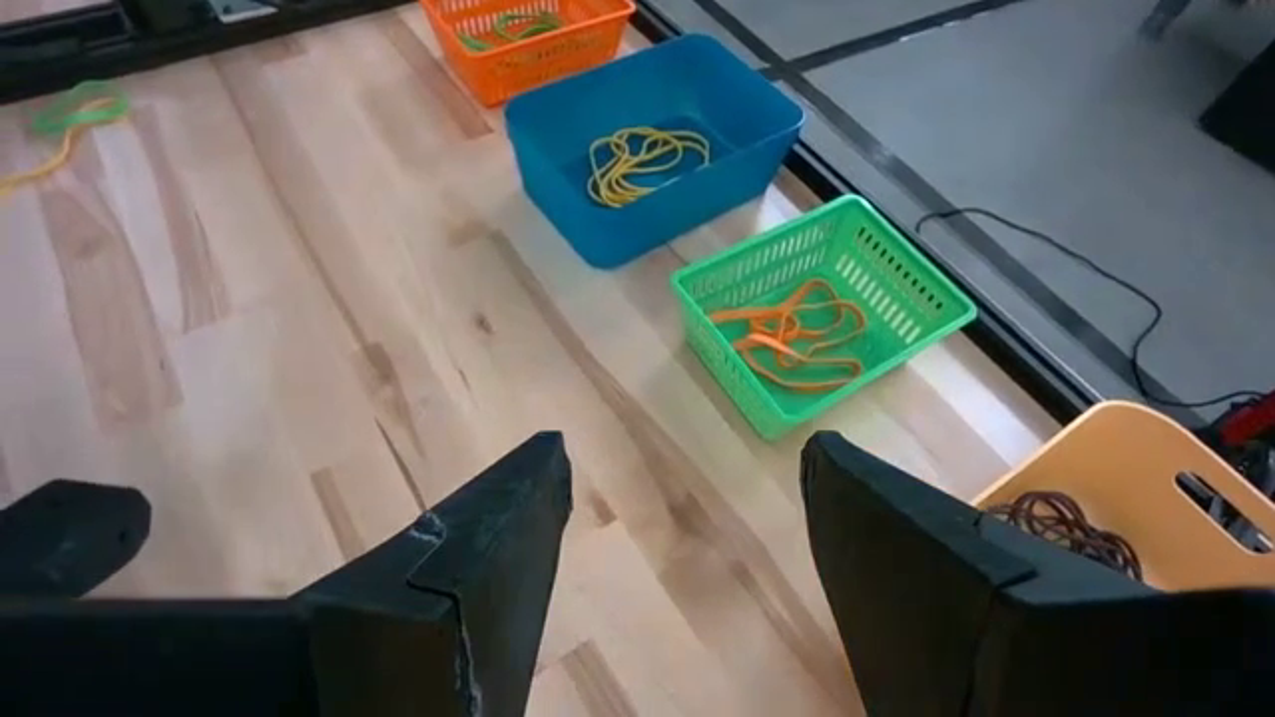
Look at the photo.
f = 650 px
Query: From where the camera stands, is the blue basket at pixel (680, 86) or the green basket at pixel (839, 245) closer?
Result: The green basket.
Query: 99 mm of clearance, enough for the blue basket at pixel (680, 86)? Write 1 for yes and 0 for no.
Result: 0
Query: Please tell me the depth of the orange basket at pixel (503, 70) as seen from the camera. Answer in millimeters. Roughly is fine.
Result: Around 505 mm.
